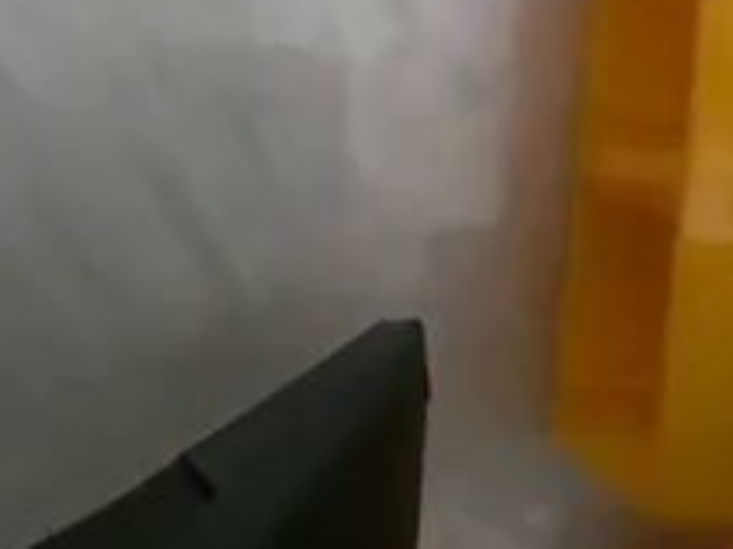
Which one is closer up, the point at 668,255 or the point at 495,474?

point at 668,255

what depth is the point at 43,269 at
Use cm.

13.4

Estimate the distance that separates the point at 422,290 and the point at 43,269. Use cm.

4.3

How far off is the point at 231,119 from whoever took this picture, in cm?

13.5

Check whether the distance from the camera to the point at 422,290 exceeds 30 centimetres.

No.

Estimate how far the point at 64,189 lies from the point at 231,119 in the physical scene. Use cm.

2.0

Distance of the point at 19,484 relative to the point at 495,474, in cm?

5.4

